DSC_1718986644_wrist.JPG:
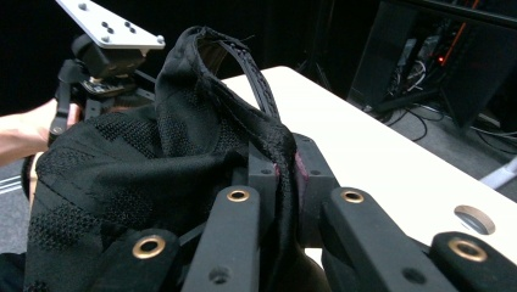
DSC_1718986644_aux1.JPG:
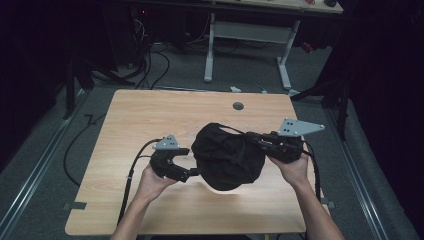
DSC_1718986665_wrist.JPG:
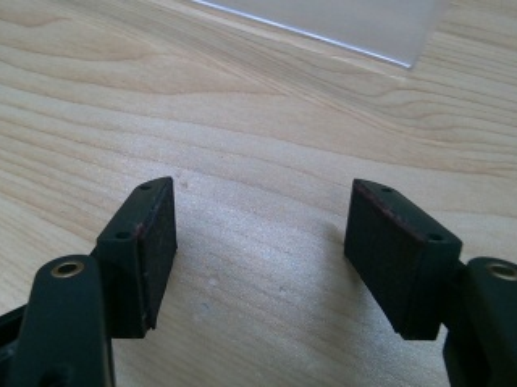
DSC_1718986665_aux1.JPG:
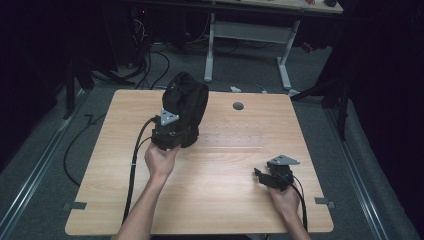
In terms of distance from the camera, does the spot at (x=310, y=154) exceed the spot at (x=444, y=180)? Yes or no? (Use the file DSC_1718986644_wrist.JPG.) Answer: no
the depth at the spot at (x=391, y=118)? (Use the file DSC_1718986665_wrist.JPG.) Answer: ~0.141 meters
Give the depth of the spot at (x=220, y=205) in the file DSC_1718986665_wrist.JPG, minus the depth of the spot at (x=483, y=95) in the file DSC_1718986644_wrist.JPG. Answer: -1.278 meters
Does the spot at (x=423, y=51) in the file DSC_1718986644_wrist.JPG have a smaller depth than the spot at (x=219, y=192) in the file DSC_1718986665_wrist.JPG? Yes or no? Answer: no
